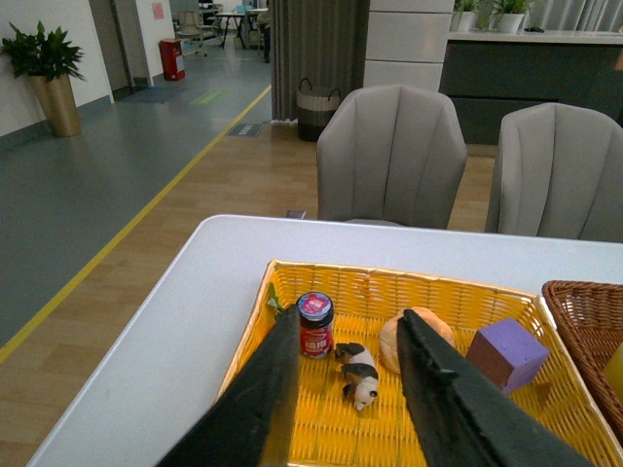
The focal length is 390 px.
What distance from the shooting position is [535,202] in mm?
1005

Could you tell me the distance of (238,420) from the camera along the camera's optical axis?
62 mm

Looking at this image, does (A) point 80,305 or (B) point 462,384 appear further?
(A) point 80,305

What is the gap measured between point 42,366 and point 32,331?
211 millimetres

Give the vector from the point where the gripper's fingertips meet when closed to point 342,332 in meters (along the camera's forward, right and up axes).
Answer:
(0.433, 0.035, -0.107)

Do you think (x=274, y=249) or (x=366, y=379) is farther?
(x=274, y=249)

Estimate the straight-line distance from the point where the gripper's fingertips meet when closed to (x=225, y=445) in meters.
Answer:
0.050

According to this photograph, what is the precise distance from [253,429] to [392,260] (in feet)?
2.213

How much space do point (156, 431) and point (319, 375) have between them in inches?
7.76

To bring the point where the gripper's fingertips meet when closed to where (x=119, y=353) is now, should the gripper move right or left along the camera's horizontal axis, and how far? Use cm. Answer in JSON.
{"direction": "left", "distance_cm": 27.0}

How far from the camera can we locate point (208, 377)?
0.497m

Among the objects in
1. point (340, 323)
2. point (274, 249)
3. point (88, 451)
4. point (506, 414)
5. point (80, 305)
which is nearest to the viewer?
point (506, 414)

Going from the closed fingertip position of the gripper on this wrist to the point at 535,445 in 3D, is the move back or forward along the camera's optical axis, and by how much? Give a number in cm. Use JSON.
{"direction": "back", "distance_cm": 4.3}

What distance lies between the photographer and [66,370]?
1.381 metres

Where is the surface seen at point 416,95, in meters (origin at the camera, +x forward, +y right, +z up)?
(1.022, 0.279, 0.378)

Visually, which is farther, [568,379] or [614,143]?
[614,143]

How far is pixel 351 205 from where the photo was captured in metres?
1.182

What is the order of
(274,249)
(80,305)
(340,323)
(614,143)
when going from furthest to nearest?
(80,305), (614,143), (274,249), (340,323)

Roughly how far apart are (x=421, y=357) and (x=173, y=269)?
665 millimetres

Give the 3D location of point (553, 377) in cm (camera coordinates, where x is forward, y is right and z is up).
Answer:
(44.3, 27.9, -15.9)

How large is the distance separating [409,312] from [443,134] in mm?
1004

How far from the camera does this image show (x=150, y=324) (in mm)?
575

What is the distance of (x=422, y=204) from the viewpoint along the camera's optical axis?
109.5 cm

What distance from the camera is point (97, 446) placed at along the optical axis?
1.383ft

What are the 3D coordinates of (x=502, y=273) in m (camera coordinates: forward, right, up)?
(0.683, 0.339, -0.062)

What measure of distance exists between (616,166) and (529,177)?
8.22 inches

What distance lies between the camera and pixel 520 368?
0.424m
